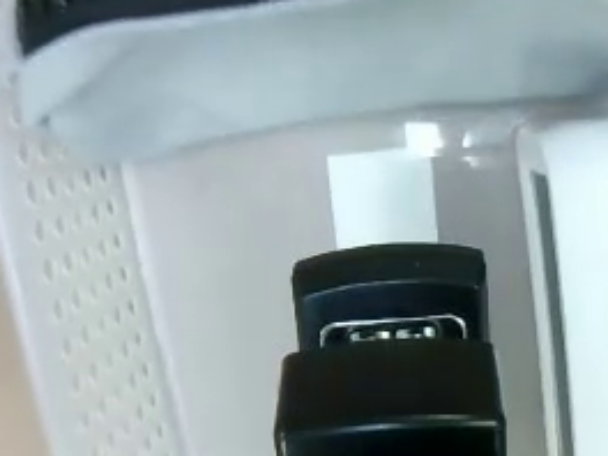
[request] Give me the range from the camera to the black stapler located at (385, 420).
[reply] Maybe 105 mm.
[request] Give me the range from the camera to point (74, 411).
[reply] Maybe 254 mm.
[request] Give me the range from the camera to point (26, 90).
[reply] Maybe 226 mm.
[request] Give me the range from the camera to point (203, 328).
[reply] Maybe 305 mm.
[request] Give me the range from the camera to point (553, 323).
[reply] Maybe 228 mm.
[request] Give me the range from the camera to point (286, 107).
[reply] Maybe 256 mm.
